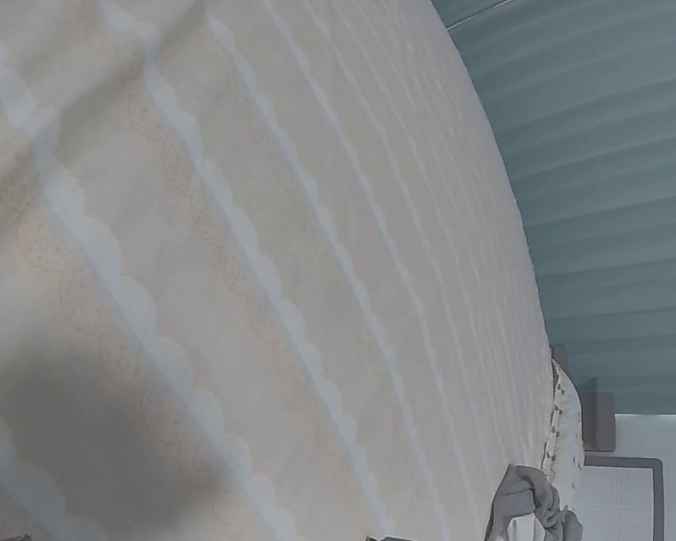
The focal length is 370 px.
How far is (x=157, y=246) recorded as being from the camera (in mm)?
151

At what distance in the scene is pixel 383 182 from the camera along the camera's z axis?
0.357 meters

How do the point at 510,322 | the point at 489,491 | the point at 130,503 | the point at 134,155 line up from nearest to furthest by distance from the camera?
the point at 130,503
the point at 134,155
the point at 489,491
the point at 510,322

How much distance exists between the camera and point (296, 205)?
0.789ft

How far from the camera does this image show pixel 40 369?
0.097 metres

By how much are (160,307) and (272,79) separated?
0.186 m

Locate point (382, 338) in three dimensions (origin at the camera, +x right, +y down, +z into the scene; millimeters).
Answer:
(35, 51, 296)

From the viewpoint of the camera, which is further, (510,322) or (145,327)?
(510,322)

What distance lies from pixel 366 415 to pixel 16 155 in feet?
0.835

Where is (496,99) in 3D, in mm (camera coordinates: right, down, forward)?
(604, -632, 1405)

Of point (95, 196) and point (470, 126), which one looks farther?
point (470, 126)

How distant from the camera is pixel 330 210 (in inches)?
10.71

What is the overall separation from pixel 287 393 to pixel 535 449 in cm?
97.6

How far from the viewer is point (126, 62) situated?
15.8cm

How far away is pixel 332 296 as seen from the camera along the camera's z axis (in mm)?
251

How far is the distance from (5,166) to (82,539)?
14.6 cm

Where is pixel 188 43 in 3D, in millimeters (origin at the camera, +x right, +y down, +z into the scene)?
(-75, -136, 197)

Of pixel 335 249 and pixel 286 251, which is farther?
pixel 335 249

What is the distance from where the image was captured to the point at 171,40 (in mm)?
186

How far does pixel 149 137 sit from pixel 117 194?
0.037 m

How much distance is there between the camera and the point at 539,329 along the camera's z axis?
1.164 m

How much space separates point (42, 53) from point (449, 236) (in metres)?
0.447

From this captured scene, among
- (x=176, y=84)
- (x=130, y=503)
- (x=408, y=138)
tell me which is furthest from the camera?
(x=408, y=138)
